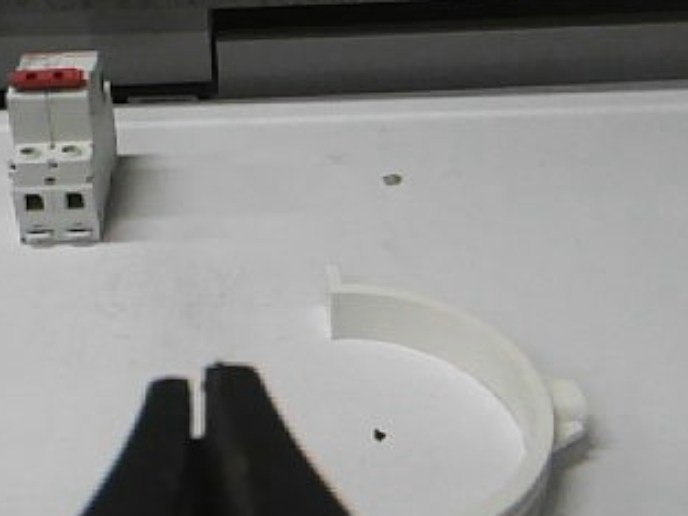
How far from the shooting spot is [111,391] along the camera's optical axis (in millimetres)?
385

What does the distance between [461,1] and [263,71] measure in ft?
0.358

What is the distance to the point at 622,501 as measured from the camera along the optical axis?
351 millimetres

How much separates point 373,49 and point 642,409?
0.256 m

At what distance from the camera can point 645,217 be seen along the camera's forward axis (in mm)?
485

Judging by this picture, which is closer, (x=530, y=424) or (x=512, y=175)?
(x=530, y=424)

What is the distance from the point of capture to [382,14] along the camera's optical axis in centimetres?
57.2

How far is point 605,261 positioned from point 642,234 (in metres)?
0.028

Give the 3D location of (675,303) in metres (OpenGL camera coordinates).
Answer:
(0.123, -0.016, -0.435)

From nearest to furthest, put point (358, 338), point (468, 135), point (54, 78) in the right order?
point (358, 338) < point (54, 78) < point (468, 135)

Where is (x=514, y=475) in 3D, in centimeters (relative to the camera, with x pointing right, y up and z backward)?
(4.8, -6.2, -33.1)

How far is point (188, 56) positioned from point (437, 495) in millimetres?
295

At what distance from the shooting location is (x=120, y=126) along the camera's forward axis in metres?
0.553

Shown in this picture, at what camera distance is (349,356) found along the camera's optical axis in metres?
0.405

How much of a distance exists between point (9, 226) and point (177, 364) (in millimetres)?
127

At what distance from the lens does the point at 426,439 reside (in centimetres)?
37.1

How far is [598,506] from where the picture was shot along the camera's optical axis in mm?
349

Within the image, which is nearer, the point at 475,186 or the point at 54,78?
the point at 54,78

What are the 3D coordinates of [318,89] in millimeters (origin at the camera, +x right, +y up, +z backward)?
(-13, 90, -581)

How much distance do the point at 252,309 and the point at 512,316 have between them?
3.86 inches

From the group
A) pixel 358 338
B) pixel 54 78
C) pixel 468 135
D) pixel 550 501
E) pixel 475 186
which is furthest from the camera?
pixel 468 135

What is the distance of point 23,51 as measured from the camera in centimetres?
54.7

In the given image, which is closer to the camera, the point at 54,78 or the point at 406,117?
the point at 54,78
